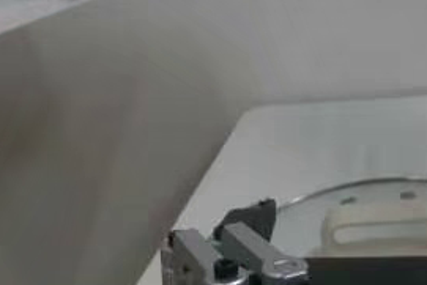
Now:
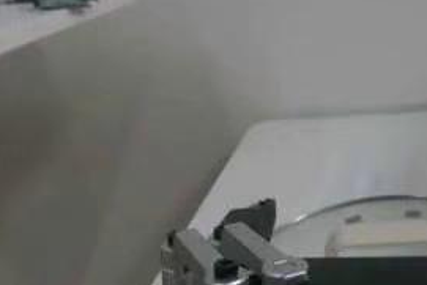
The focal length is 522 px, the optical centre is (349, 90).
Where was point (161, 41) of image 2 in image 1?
[155, 27]
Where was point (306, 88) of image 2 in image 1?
[301, 74]
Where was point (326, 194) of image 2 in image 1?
[322, 177]
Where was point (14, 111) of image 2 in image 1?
[8, 98]
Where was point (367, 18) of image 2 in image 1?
[362, 2]
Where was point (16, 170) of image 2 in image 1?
[10, 158]
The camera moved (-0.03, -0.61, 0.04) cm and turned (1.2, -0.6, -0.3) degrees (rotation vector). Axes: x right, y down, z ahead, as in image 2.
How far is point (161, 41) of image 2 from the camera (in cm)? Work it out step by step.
Match in image 1: (155, 27)
Lens distortion: small
Without the rotation = (155, 27) rotated by (-1.2, 0.6, 0.3) degrees = (162, 37)
Disparity in y = 37 - 41 = -4 px, too small to triangulate
Depth ≈ 71.3 cm
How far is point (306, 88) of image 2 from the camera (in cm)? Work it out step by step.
Match in image 1: (301, 74)
Lens distortion: small
Without the rotation = (301, 74) rotated by (-1.2, 0.6, 0.3) degrees = (307, 85)
Disparity in y = 85 - 88 = -3 px, too small to triangulate
Depth ≈ 71.6 cm
